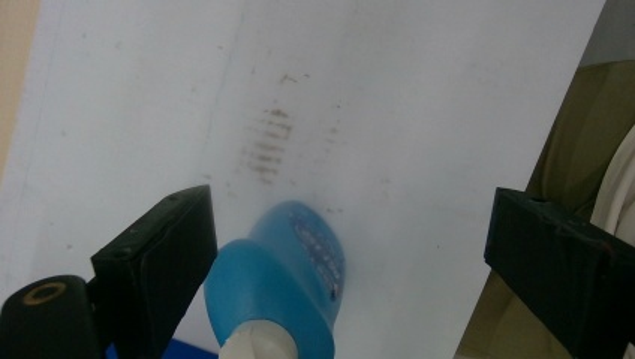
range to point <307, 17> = 0.30 m
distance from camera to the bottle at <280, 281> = 0.16 m
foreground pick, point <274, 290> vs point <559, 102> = Point <274, 290>
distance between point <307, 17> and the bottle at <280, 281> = 0.25 m
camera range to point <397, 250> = 0.31 m
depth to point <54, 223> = 0.34 m
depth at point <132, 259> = 0.06 m
